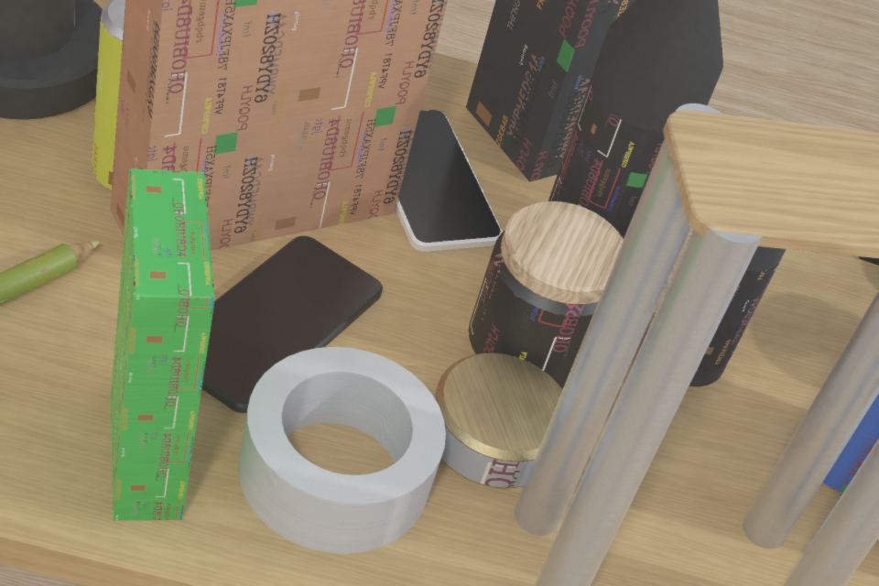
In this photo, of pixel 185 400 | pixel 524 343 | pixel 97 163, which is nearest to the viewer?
pixel 185 400

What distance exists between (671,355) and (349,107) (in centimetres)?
35.4

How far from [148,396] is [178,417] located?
0.077 feet

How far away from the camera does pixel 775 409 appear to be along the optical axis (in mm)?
1013

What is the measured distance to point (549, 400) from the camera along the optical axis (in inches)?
36.54

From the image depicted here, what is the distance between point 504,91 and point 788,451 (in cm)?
37.4

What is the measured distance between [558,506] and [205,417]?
0.713 ft

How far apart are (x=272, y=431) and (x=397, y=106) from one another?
9.95 inches

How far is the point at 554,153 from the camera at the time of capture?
43.89 inches

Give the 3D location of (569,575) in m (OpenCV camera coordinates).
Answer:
(0.070, 0.152, 0.816)

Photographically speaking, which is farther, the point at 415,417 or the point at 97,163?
the point at 97,163

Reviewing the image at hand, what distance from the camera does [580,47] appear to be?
1.041m

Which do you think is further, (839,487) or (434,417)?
(839,487)

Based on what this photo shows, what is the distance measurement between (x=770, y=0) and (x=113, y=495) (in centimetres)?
258.4

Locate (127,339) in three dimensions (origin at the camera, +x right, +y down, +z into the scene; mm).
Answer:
(-156, 23, 756)

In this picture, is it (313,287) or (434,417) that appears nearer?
(434,417)

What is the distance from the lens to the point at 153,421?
2.581 ft

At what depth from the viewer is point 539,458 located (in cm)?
86.3

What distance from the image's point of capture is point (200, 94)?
2.957 ft

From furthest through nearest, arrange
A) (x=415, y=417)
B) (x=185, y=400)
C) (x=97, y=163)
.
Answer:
(x=97, y=163)
(x=415, y=417)
(x=185, y=400)

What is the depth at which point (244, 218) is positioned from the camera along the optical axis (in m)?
0.999

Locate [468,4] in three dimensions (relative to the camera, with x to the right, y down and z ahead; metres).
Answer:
(0.056, -0.557, 2.924)

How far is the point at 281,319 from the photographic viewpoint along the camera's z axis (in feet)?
3.169
